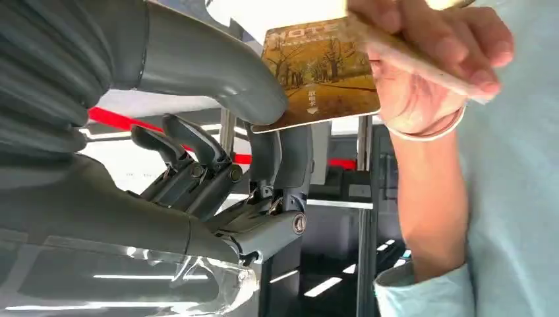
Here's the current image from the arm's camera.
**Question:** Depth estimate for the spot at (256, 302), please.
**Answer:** 376.8 centimeters

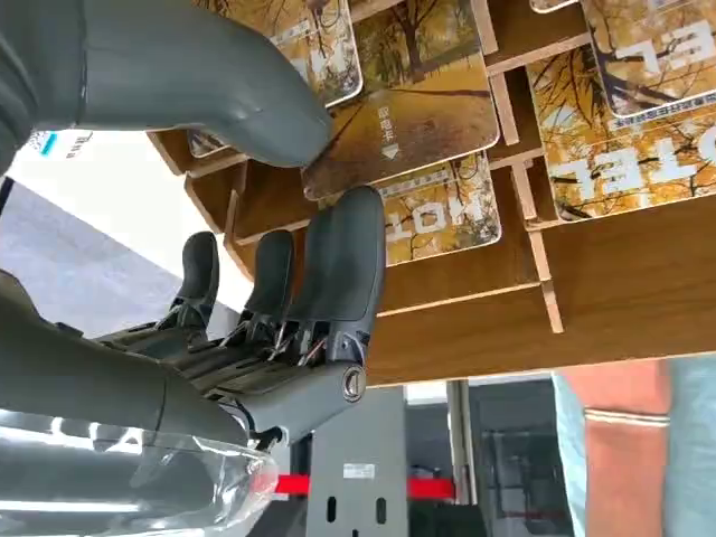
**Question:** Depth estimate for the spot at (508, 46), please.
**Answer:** 13.2 centimeters

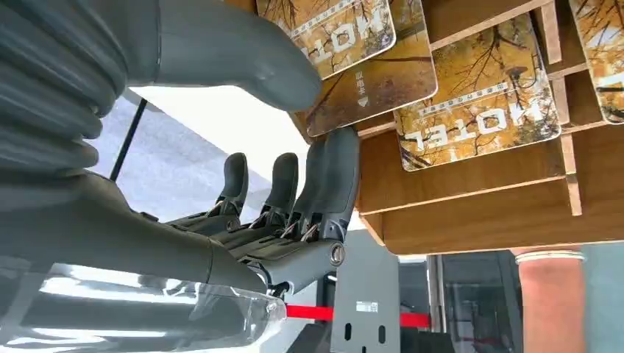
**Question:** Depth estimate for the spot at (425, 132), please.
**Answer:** 13.0 centimeters

